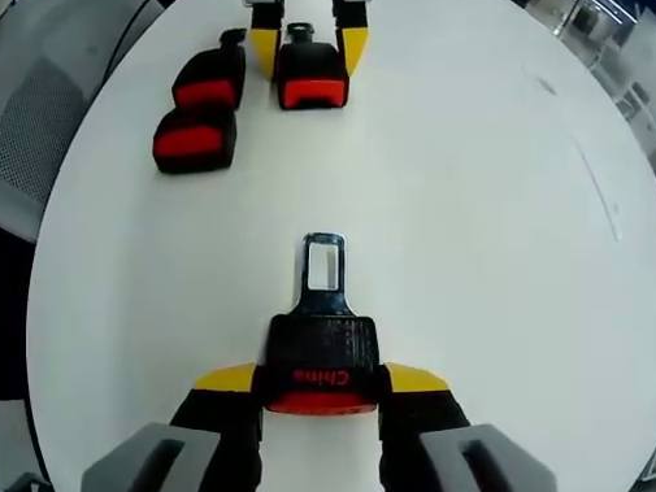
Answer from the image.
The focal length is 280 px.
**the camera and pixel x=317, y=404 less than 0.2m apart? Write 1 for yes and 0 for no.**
1

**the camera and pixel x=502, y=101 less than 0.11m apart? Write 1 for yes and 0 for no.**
0

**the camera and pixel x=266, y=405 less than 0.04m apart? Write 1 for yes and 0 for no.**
0

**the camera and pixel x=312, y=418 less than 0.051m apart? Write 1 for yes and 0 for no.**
0

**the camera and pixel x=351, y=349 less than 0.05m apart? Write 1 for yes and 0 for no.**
0

